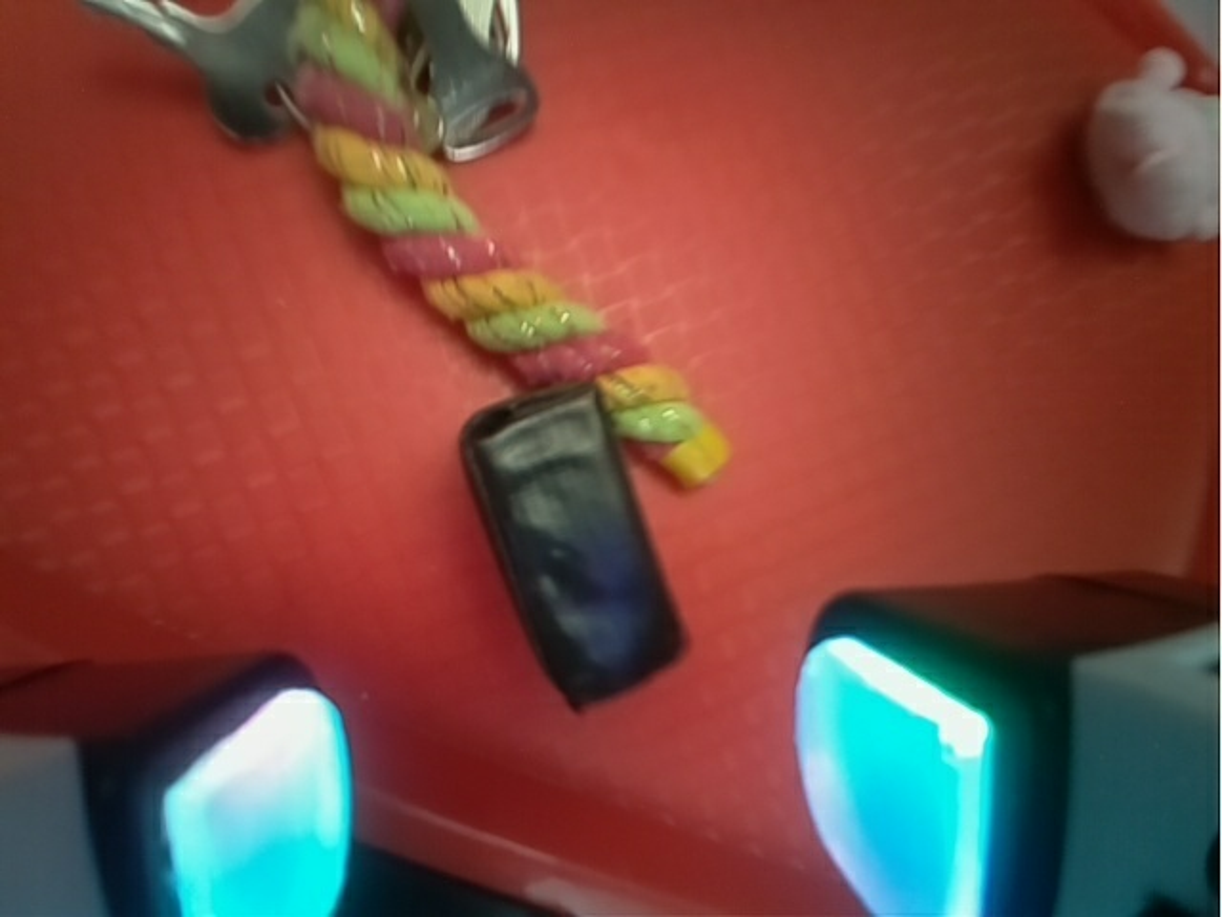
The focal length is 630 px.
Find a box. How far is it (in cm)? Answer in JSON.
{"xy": [568, 545], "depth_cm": 10.0}
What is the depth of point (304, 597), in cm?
12.5
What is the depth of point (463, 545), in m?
0.130
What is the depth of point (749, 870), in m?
0.133
